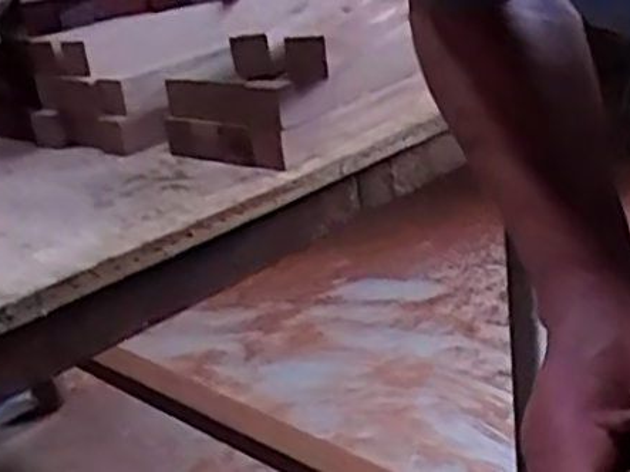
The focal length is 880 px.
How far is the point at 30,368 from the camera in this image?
481 millimetres

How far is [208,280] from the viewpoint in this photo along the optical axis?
569mm

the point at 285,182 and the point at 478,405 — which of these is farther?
the point at 478,405

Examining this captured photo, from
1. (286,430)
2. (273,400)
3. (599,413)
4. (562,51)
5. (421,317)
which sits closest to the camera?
(599,413)

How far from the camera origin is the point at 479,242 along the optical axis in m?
2.163

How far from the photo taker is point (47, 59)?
76.9 cm

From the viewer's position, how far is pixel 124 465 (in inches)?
59.29

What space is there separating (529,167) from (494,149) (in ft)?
0.074

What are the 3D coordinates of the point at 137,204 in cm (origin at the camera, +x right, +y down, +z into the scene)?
(-11.9, -2.1, 58.5)

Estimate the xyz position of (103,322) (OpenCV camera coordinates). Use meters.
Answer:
(-0.124, 0.050, 0.512)

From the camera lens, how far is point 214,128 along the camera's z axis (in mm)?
644

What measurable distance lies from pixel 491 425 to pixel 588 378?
1259 millimetres

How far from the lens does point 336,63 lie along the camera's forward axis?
0.618 m

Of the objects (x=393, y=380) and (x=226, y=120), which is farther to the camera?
(x=393, y=380)

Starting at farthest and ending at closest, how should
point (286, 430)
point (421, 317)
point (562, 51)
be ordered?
1. point (421, 317)
2. point (286, 430)
3. point (562, 51)

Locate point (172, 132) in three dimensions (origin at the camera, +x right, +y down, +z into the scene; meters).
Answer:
(-0.109, -0.079, 0.673)

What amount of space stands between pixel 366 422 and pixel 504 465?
0.253 m

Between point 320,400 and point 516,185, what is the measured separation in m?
1.287

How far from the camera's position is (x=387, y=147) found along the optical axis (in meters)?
0.668

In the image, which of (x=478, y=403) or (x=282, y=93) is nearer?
(x=282, y=93)

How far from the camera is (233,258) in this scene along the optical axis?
578mm

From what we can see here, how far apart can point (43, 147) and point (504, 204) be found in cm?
46.8

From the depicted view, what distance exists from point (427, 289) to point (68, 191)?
1492 mm
